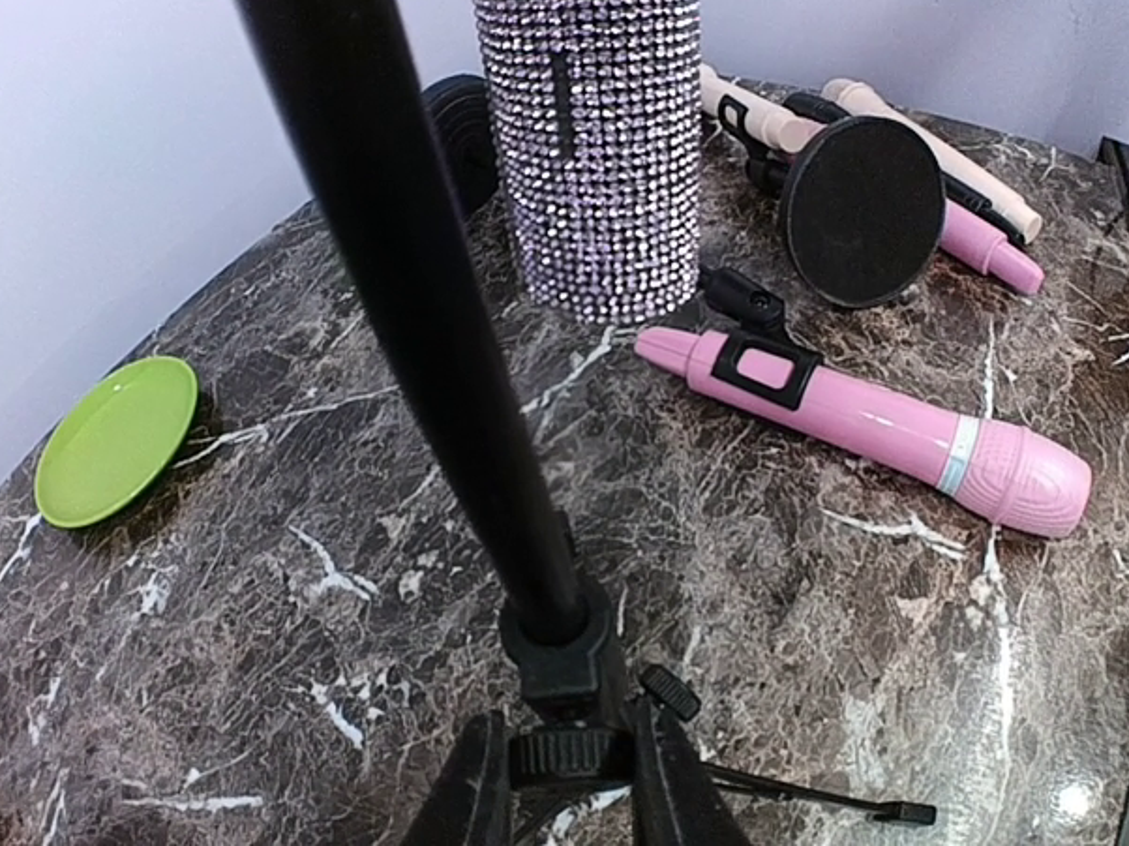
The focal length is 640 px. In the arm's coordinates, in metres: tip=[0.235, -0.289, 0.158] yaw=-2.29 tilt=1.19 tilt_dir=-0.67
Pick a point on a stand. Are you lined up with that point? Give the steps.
Stand: at (317, 2)
Spot straight below the gripper: (629, 826)
Offset right in the image ~ -0.002 m
Offset up in the image ~ 0.014 m
Image right, in the arm's axes = (cos(yaw), sin(yaw)) = (cos(-2.29), sin(-2.29)) = (-0.659, -0.752)
Image up, in the arm's axes = (-sin(yaw), cos(yaw)) = (0.752, -0.659)
Move = offset right * image right + offset up * image up = -0.002 * (-0.659, -0.752) + 0.014 * (0.752, -0.659) = (0.012, -0.008) m
Goal = tip + move = (0.235, -0.289) + (0.012, -0.008) = (0.247, -0.297) m
Distance to move = sqrt(0.012**2 + (-0.008)**2) = 0.014 m
Lined up (within 0.02 m)? 0.014 < 0.02, so yes
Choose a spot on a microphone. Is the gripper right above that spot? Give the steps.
Microphone: at (1000, 469)
Spot straight below the gripper: (629, 826)
Offset right in the image ~ 0.168 m
Offset up in the image ~ 0.107 m
Image right, in the arm's axes = (cos(yaw), sin(yaw)) = (cos(-2.29), sin(-2.29)) = (-0.659, -0.752)
Image up, in the arm's axes = (-sin(yaw), cos(yaw)) = (0.752, -0.659)
Move = offset right * image right + offset up * image up = 0.168 * (-0.659, -0.752) + 0.107 * (0.752, -0.659) = (-0.030, -0.197) m
Goal = tip + move = (0.235, -0.289) + (-0.030, -0.197) = (0.205, -0.486) m
Distance to move = sqrt((-0.030)**2 + (-0.197)**2) = 0.199 m
Lined up (within 0.02 m)? 0.199 >= 0.02, so no
